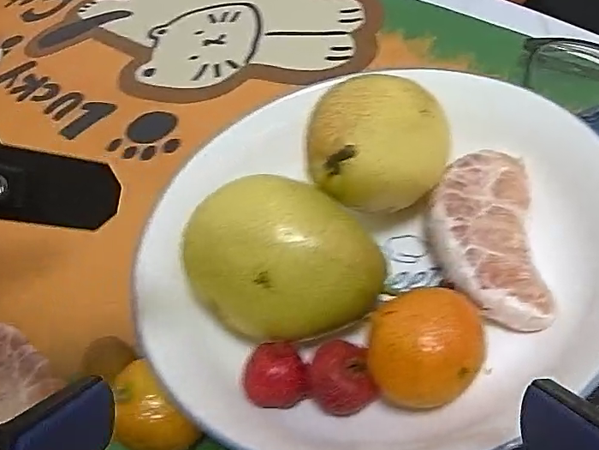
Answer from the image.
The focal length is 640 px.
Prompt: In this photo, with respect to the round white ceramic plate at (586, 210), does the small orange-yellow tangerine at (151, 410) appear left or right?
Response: Left

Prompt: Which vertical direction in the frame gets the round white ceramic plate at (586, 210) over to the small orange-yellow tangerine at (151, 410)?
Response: Down

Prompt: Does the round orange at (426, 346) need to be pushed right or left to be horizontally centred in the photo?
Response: Left

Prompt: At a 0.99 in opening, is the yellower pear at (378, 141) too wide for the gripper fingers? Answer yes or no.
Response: Yes

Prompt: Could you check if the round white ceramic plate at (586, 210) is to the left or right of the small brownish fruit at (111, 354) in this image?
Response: Right

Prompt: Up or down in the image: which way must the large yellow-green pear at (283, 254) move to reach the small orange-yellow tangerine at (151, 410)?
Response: Down

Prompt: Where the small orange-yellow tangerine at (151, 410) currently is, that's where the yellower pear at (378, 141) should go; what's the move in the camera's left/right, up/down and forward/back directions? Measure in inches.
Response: Left 3.3 in / down 3.9 in / back 1.0 in

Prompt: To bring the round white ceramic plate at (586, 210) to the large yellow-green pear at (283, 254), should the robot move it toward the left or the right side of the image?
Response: Left

